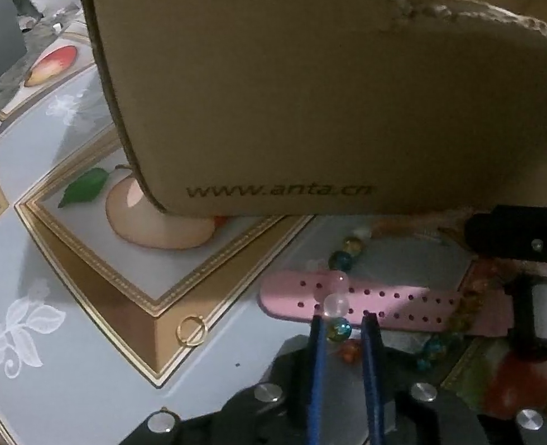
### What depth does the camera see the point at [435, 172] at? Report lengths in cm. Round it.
13 cm

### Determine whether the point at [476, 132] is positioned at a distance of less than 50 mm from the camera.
nope

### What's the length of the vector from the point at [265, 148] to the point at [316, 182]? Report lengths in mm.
28 mm

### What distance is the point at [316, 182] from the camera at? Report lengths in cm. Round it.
13 cm

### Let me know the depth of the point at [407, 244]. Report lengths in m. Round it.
0.15 m

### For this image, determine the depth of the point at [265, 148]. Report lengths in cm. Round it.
12 cm

